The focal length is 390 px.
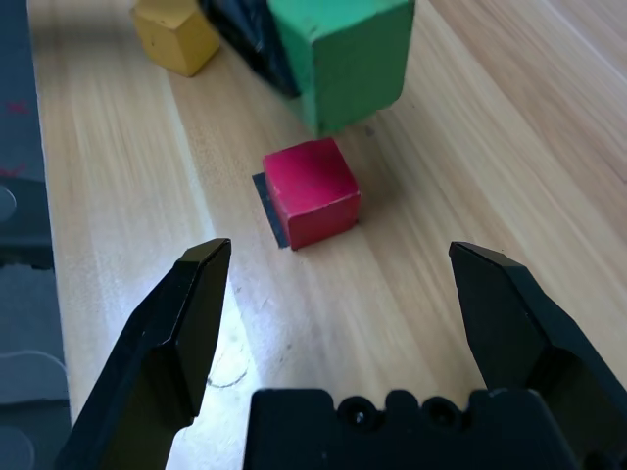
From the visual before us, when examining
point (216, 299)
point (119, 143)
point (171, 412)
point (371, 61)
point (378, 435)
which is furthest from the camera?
point (119, 143)

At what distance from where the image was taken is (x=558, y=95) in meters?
0.27

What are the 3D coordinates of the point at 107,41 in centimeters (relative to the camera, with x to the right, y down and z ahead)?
(-15.5, -15.0, 29.5)

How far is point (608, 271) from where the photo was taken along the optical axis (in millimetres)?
212

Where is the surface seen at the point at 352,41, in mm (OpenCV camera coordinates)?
(14, -63, 125)

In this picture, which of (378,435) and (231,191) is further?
(231,191)

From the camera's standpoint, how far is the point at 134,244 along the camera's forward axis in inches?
8.73

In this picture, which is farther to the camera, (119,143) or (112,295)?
(119,143)

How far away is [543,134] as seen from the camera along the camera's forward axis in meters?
0.26

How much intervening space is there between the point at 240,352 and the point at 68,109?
0.686 ft

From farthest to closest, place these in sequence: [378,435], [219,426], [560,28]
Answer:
[560,28] > [219,426] > [378,435]

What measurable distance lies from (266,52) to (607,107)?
0.848ft

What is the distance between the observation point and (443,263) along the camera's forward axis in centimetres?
21.6

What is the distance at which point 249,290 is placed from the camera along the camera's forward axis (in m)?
0.21

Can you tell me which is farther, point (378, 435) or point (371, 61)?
point (371, 61)

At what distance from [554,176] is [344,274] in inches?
5.86

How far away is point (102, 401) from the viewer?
0.216ft

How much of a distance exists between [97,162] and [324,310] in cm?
17.3

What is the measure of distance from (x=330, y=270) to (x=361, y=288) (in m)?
0.02

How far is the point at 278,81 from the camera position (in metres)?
0.14

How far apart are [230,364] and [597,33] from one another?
357mm

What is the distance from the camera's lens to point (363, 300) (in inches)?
8.16

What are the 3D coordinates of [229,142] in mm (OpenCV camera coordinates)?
(-52, -61, 255)
